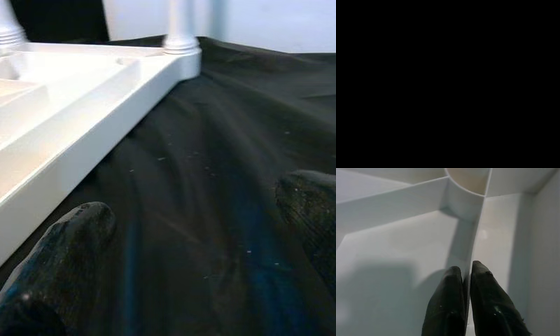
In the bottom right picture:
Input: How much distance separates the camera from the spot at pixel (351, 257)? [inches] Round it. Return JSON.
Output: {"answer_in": 6}
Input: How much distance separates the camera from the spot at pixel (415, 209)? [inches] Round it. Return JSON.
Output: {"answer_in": 6}
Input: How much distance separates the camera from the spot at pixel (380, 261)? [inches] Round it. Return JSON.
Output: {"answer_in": 6}
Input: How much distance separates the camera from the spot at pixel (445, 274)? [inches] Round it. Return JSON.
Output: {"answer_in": 3}
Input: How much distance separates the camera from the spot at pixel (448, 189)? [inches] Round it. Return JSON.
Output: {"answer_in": 5}
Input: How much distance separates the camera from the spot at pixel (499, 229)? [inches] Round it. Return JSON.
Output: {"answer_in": 6}
